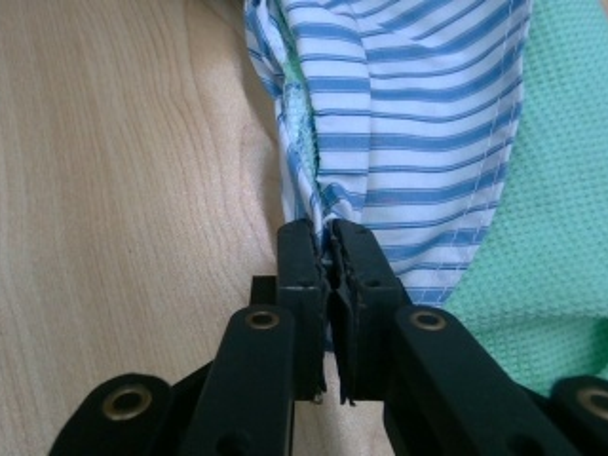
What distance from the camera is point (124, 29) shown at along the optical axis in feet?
0.44

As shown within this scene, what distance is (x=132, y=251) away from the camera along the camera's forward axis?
11.4 centimetres

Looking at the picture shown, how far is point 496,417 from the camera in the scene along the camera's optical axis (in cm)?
5.1

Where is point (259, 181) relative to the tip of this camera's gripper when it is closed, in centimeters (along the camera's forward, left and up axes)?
(1.4, 1.8, 2.1)

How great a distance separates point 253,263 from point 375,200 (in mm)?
39

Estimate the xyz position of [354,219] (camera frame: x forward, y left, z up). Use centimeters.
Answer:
(9.9, -1.2, 0.2)

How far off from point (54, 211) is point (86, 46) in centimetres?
5.7

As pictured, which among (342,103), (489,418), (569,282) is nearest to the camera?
(489,418)

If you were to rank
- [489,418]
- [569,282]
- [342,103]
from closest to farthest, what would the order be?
[489,418] → [342,103] → [569,282]

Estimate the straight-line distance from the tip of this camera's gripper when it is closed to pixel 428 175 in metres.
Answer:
0.04

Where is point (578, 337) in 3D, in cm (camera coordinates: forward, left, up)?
(10.6, -6.9, -2.7)

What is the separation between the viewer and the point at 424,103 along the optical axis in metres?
0.12

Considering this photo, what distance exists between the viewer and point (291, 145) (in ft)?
0.32

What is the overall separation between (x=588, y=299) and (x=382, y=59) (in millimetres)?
94

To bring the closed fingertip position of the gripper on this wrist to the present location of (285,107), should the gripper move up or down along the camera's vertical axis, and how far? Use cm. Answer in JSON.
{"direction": "up", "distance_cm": 3.6}

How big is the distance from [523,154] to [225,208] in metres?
0.09

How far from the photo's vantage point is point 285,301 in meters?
0.07

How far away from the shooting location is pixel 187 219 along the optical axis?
0.391 ft

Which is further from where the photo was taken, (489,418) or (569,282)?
(569,282)

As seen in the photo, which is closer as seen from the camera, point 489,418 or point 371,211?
point 489,418

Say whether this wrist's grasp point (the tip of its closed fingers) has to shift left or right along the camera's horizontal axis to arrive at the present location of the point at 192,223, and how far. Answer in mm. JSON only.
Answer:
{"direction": "left", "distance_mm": 36}

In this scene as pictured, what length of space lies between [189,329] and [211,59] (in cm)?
8.8

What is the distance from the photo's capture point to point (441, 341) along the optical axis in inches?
2.56

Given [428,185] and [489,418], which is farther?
[428,185]

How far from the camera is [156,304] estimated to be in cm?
11.1

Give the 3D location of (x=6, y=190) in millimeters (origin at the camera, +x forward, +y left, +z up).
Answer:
(112, 84, 10)

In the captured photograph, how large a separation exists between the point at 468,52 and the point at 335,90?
57 millimetres
